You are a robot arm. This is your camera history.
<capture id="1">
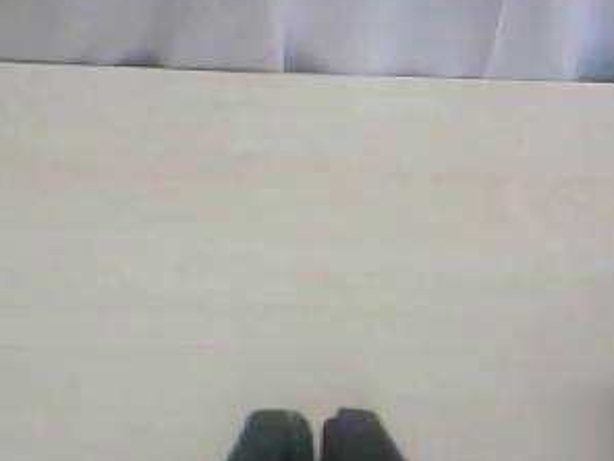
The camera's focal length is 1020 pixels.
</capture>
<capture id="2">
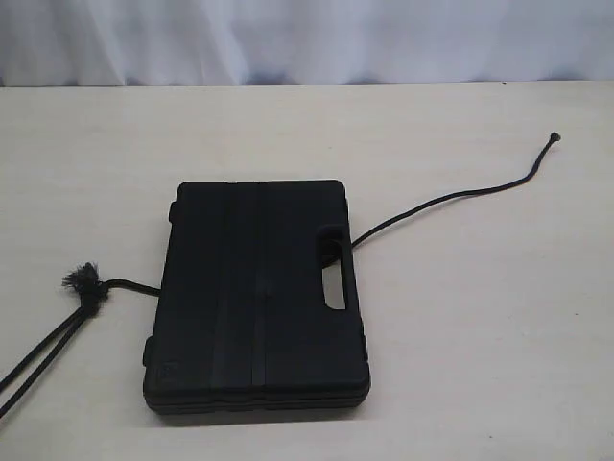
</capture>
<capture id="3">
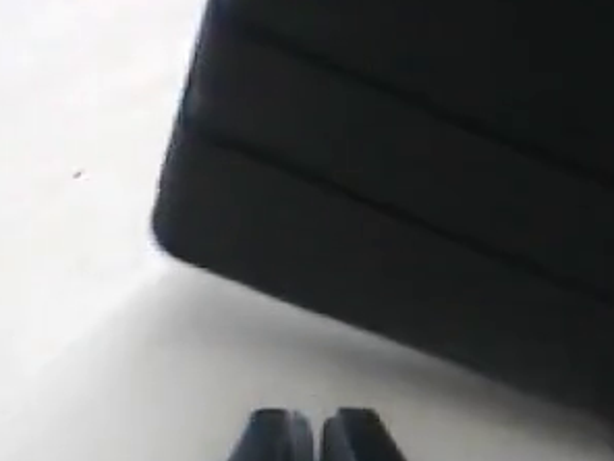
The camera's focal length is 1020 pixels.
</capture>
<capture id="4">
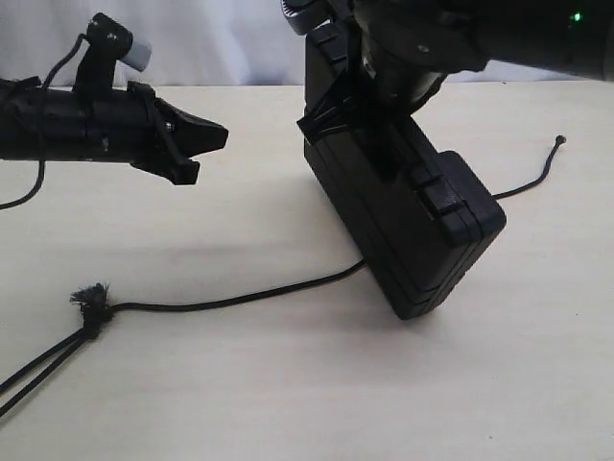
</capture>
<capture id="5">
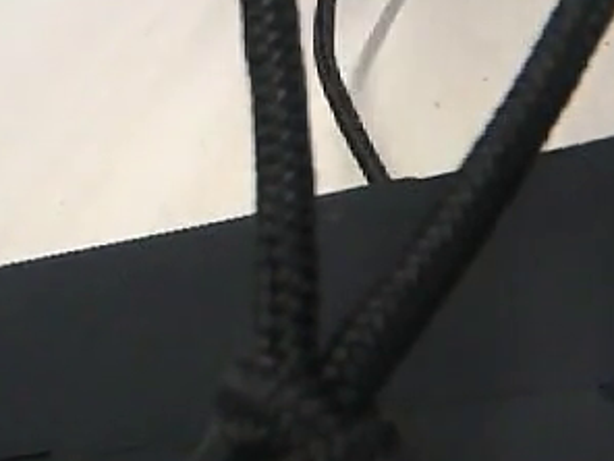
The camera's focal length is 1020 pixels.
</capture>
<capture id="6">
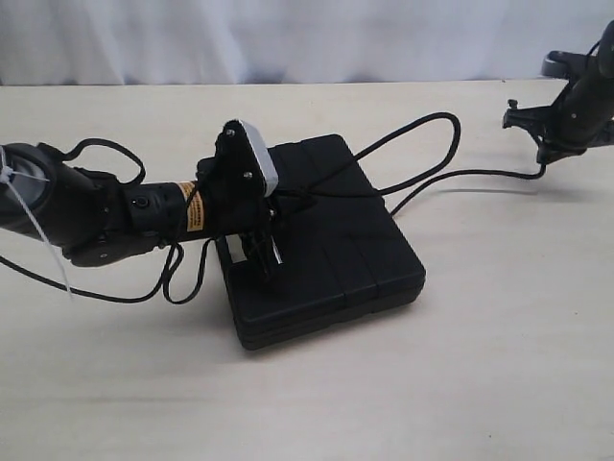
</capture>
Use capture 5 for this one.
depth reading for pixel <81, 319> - 21.2 centimeters
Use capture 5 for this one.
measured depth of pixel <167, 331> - 19.9 centimeters
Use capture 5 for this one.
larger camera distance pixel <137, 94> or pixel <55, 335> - Pixel <137, 94>
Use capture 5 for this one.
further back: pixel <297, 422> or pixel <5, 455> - Pixel <5, 455>
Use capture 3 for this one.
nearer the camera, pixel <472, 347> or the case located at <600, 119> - The case located at <600, 119>
